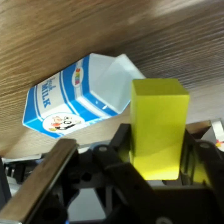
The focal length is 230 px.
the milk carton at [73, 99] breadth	2 inches
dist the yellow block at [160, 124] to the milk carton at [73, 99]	3 inches
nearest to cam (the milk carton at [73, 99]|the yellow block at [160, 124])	the yellow block
